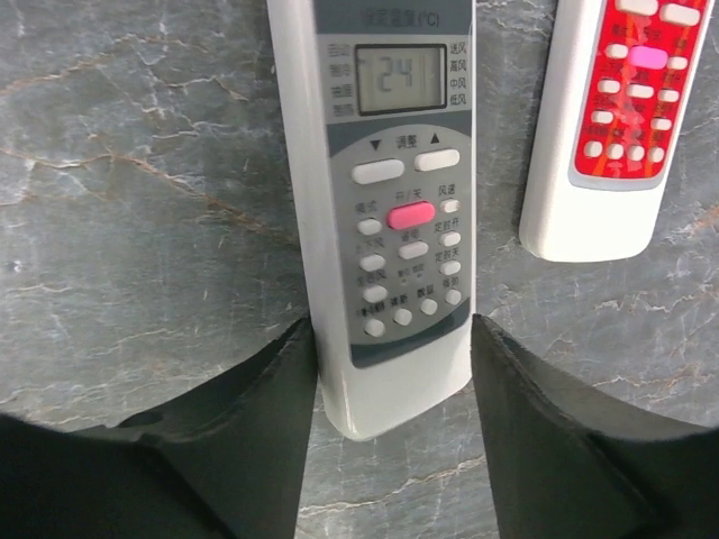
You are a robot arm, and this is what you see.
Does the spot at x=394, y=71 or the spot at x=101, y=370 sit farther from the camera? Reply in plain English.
The spot at x=101, y=370 is more distant.
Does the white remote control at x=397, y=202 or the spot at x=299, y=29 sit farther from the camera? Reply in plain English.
The white remote control at x=397, y=202 is more distant.
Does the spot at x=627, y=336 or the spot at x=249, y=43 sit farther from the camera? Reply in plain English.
The spot at x=627, y=336 is more distant.
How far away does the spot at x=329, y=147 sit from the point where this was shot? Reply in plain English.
Approximately 11.1 centimeters.
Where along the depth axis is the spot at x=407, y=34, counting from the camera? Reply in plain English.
Looks like 11.5 centimeters.
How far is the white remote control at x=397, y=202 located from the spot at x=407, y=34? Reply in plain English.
Roughly 4.0 centimeters in a straight line.
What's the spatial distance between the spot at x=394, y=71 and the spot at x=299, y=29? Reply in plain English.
Somewhere around 2.5 centimeters.
